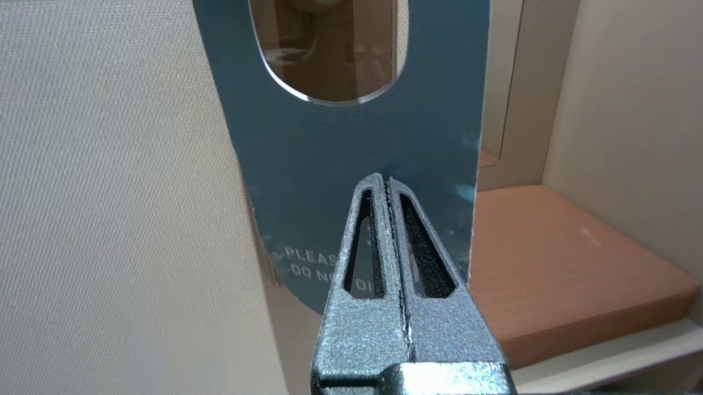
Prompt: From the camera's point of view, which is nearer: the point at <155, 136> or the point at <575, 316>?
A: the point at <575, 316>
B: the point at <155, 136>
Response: B: the point at <155, 136>

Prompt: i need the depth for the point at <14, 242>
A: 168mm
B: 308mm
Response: A: 168mm

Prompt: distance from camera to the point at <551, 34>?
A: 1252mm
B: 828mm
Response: B: 828mm

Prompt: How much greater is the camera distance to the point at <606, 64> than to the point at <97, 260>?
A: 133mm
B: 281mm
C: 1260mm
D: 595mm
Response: D: 595mm

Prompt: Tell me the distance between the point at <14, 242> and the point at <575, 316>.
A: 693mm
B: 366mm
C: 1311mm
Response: A: 693mm

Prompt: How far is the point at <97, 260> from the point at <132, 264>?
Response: 15mm

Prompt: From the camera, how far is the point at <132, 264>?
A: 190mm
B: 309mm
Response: A: 190mm

